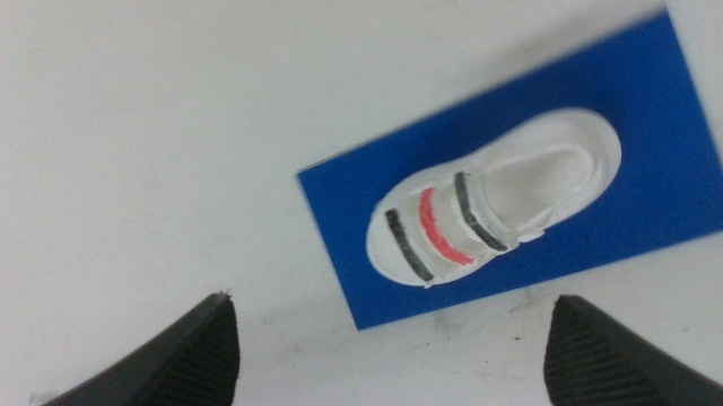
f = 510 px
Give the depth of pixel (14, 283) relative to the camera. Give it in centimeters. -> Around 41.1 cm
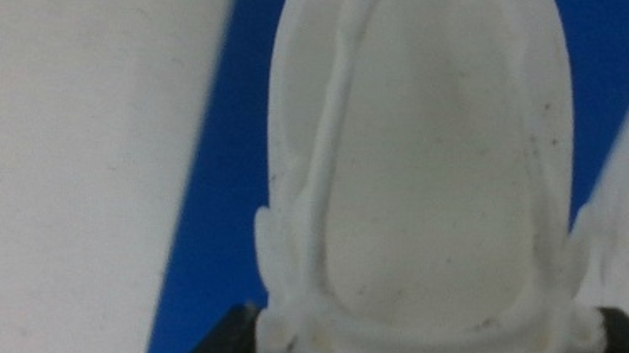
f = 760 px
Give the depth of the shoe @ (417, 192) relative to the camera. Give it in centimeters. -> Around 11.4 cm
